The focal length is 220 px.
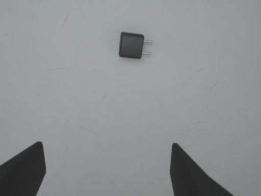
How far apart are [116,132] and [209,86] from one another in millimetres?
197

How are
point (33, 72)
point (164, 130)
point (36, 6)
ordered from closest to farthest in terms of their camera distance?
point (36, 6) → point (33, 72) → point (164, 130)

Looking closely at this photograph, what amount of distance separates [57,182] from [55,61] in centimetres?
24.8

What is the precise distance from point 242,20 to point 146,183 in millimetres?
367

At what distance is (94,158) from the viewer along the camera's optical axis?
0.442 m

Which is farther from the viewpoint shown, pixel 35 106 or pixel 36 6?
pixel 35 106

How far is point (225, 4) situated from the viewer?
0.368m

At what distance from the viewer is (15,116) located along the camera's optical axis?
39.4cm

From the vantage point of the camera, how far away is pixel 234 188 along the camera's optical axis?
0.513 metres

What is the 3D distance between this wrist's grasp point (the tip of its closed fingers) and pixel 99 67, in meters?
0.287

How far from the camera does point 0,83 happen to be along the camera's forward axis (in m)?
0.371

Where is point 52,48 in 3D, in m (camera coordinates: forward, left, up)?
(0.361, 0.126, 0.081)

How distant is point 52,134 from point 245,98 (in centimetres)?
37.7

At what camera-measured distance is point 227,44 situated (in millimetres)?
393

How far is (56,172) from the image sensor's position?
444mm

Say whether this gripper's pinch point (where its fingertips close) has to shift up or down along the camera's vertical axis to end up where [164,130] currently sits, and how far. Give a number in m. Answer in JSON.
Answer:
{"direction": "down", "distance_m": 0.036}

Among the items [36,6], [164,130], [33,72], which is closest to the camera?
[36,6]

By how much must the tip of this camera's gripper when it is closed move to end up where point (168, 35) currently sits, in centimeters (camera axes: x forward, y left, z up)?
(26.7, -7.5, 13.4)

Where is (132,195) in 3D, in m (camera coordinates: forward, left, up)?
(0.486, -0.004, -0.213)

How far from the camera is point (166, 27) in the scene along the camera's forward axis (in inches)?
14.57

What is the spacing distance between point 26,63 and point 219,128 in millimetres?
381

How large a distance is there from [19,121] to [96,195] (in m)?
0.221

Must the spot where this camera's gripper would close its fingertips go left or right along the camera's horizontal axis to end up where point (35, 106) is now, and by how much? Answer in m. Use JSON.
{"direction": "left", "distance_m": 0.157}

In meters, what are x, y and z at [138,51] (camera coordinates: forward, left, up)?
(0.354, -0.013, 0.073)

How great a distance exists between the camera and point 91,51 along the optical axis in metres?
0.370

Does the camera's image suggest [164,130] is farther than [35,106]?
Yes
